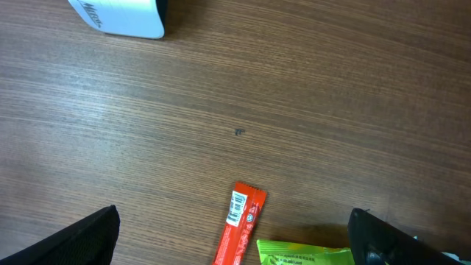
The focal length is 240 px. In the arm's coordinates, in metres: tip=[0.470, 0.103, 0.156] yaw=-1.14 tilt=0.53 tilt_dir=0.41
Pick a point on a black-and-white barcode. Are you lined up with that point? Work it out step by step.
Black-and-white barcode: pixel (239, 198)
Where the gripper would land: (231, 179)
Offset right in the image ≈ 0.008 m
Offset up in the image ≈ -0.018 m
Image right, in the arm's axes = (cos(yaw), sin(yaw)) = (cos(-1.14), sin(-1.14)) = (0.418, -0.909)
Image up, in the arm's axes = (-sin(yaw), cos(yaw)) = (0.909, 0.418)
Move = offset right × image right + offset up × image up = 0.008 × (0.418, -0.909) + (-0.018) × (0.909, 0.418) = (-0.013, -0.015) m
Goal = tip + move = (0.470, 0.103) + (-0.013, -0.015) = (0.457, 0.088) m
Distance to move = √((-0.013)² + (-0.015)²) = 0.01985 m
Lined up (within 0.02 m)? 0.01985 < 0.02, so yes
